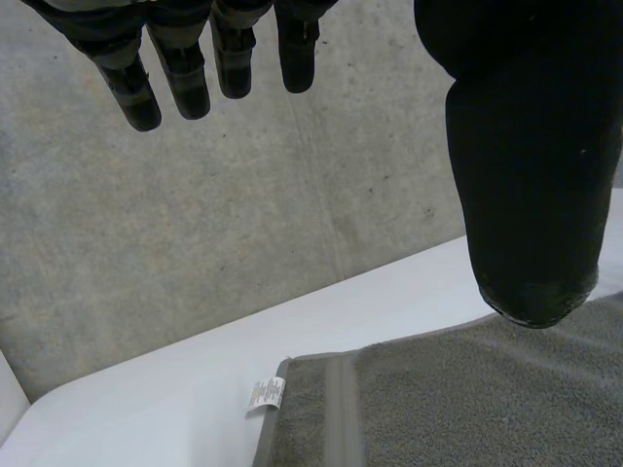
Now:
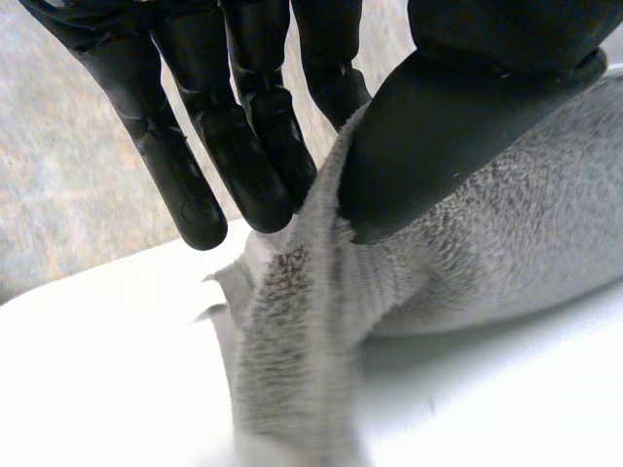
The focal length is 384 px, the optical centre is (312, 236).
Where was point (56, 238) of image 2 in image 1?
[84, 337]
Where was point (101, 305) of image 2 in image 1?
[125, 418]
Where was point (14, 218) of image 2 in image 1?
[47, 320]
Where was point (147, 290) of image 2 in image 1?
[168, 402]
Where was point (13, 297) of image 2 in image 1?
[43, 393]
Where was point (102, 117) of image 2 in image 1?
[130, 227]
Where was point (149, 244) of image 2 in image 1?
[169, 340]
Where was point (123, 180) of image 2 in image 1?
[147, 282]
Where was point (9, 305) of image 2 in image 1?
[38, 406]
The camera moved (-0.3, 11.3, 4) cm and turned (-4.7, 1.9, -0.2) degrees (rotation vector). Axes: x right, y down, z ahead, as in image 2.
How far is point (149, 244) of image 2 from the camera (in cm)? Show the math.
Match in image 1: (169, 340)
Lens distortion: small
Corrected for the turn = (169, 340) rotated by (4.7, -1.9, 0.2) degrees = (157, 307)
Parallax in y = 307 − 244 = 63 px
Pixels from centre = 307 − 236 = 71 px
Depth = (focal length × move down − pixels from centre × move ahead) / parallax = (384 × 11.3 − 71 × 4) / 63 = (4339.2 − 284) / 63 = 4055.2 / 63 = 64.4 cm
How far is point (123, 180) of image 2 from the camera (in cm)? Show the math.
Match in image 1: (147, 282)
Lens distortion: small
Corrected for the turn = (147, 282) rotated by (4.7, -1.9, 0.2) degrees = (133, 250)
Parallax in y = 250 − 180 = 70 px
Pixels from centre = 250 − 236 = 14 px
Depth = (focal length × move down − pixels from centre × move ahead) / parallax = (384 × 11.3 − 14 × 4) / 70 = (4339.2 − 56) / 70 = 4283.2 / 70 = 61.2 cm
